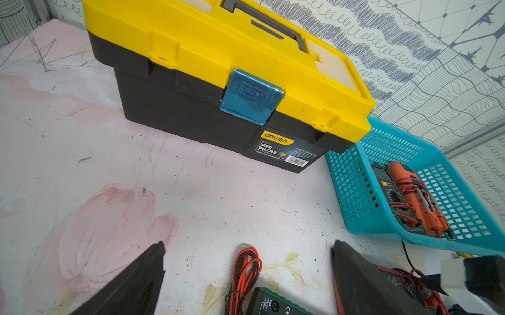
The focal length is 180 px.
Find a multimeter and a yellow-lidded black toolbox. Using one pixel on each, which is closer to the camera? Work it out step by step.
Multimeter: at (393, 195), depth ~ 39.9 cm
Yellow-lidded black toolbox: at (227, 78), depth ~ 19.8 cm
Depths: 19.8 < 39.9
Closer: yellow-lidded black toolbox
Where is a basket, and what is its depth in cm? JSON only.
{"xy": [388, 145], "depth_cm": 45.0}
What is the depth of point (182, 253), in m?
0.218
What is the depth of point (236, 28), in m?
0.194
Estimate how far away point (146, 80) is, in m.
0.218
